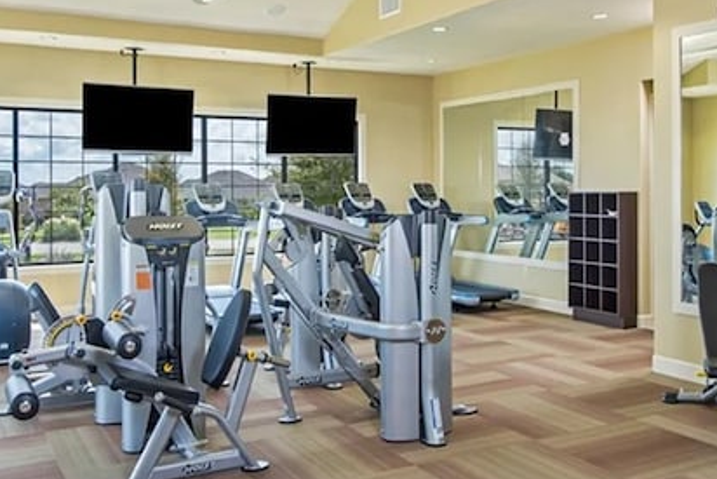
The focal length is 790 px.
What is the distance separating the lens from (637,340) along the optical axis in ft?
24.2

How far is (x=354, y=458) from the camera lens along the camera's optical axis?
14.1 ft

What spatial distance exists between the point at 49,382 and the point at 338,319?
70.1 inches

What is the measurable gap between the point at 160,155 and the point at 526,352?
5.08 metres

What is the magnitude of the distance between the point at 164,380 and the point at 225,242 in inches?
245

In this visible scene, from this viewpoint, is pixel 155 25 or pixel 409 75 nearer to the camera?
pixel 155 25

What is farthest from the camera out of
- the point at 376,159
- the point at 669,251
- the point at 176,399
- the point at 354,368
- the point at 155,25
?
the point at 376,159

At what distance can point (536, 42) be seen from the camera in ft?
27.7

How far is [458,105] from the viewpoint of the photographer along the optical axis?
10528 millimetres

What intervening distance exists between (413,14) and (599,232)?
2.96 m

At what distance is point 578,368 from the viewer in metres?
6.33

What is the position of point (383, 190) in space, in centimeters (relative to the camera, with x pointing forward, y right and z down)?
(1078, 35, -67)

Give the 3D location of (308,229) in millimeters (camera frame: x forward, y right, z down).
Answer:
(5680, -358, -78)

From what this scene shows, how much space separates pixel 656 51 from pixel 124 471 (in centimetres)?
477

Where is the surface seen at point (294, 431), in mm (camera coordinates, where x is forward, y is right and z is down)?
(4783, -381, 1144)

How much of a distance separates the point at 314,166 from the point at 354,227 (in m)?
5.74

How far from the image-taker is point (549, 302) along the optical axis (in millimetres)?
9090

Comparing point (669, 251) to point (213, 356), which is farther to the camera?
point (669, 251)

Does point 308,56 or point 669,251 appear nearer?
point 669,251

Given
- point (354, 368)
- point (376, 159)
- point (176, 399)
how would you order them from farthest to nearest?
point (376, 159) > point (354, 368) > point (176, 399)

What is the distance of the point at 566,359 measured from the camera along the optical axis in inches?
261

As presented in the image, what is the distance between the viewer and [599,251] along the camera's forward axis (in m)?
8.19

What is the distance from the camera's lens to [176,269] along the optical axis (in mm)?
4167
